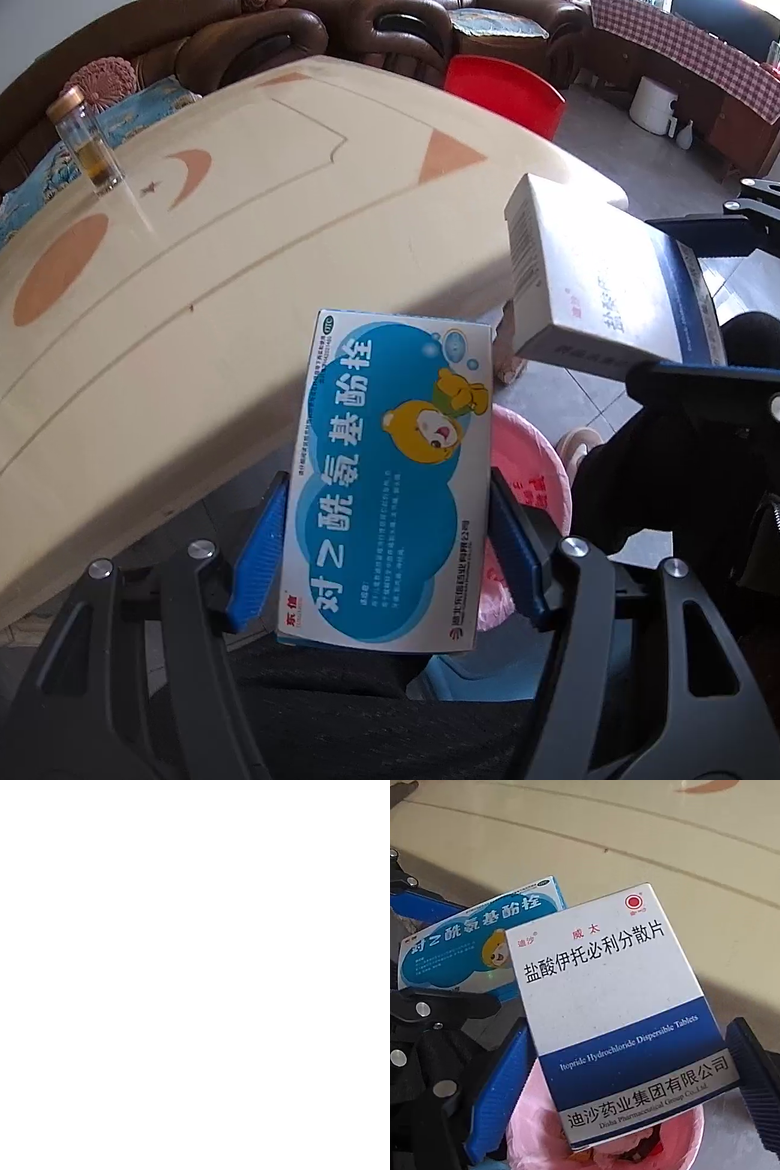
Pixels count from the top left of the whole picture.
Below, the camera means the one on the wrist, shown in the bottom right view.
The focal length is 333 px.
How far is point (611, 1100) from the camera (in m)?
0.10
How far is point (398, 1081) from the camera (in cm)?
9.9
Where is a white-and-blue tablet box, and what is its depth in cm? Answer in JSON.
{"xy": [613, 995], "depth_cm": 11.0}
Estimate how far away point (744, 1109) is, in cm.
60.3
